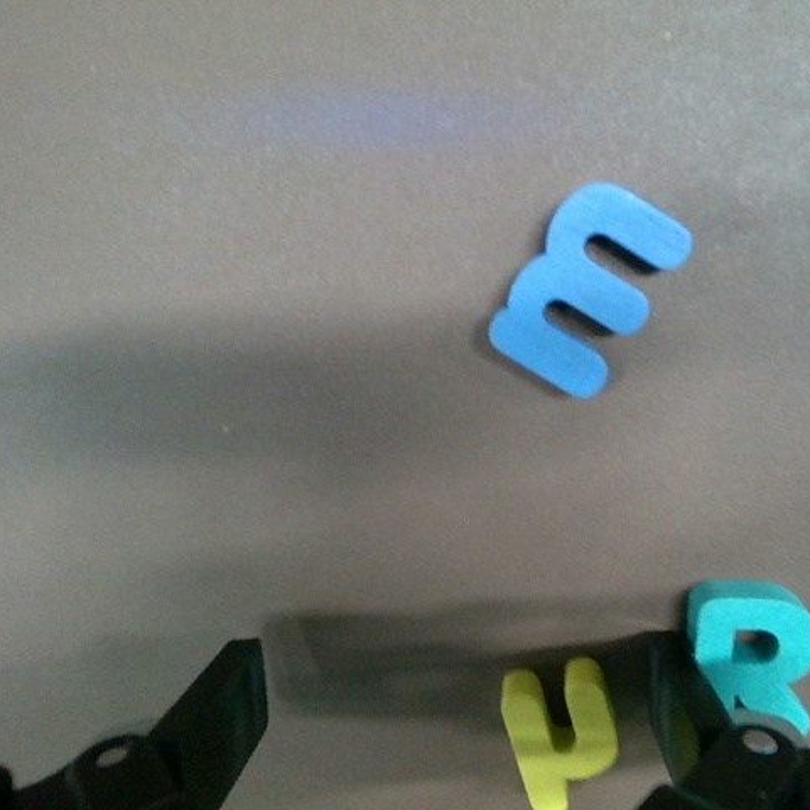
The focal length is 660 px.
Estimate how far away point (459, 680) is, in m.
0.15
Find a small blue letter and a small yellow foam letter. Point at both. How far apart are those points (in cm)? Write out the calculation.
Small blue letter: pixel (601, 210), depth ≈ 11.6 cm
Small yellow foam letter: pixel (556, 755), depth ≈ 14.3 cm
Difference in the image plane ≈ 11.2 cm
Depth difference = 14.3 - 11.6 = 2.7 cm
Straight-line distance = √(difference in the image plane² + depth difference²) = √(11.2² + 2.7²) = 11.5 cm
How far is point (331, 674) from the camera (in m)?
0.15
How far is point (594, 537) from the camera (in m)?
0.14
